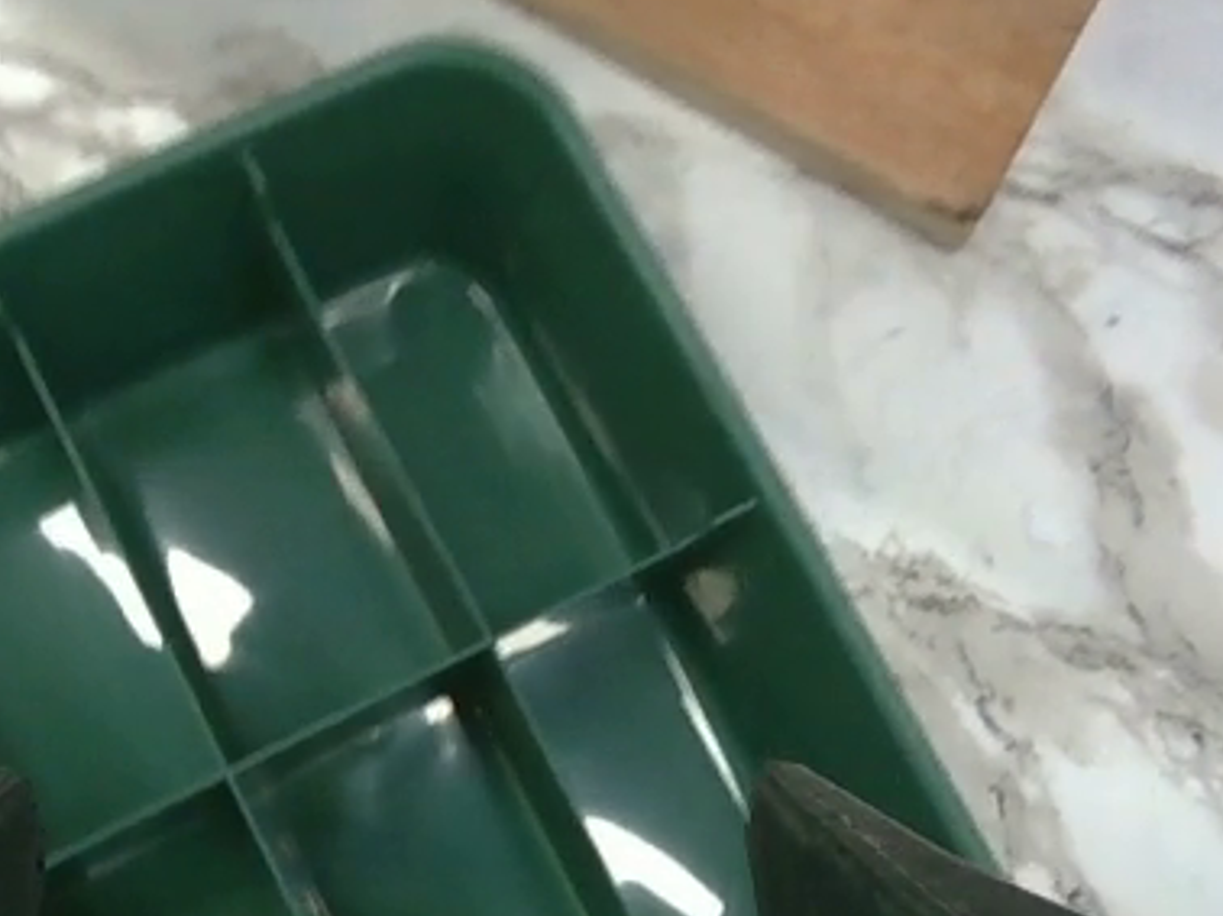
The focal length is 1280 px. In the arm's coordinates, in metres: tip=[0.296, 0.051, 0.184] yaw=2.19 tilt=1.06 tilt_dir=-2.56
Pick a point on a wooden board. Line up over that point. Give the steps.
Wooden board: at (875, 4)
Going straight down, the gripper lands at: (376, 836)
Offset right in the picture ≈ 0.139 m
Offset up in the picture ≈ 0.228 m
Picture right, in the arm's axes = (cos(yaw), sin(yaw)) = (cos(2.19), sin(2.19)) = (-0.580, 0.814)
Picture up, in the arm's axes = (-sin(yaw), cos(yaw)) = (-0.814, -0.580)
Move = offset right × picture right + offset up × picture up = 0.139 × (-0.580, 0.814) + 0.228 × (-0.814, -0.580) = (-0.266, -0.019) m
Goal = tip + move = (0.296, 0.051) + (-0.266, -0.019) = (0.030, 0.032) m
Distance to move = √((-0.266)² + (-0.019)²) = 0.267 m
Lined up before moving (within 0.02 m)? 0.267 ≥ 0.02, so no
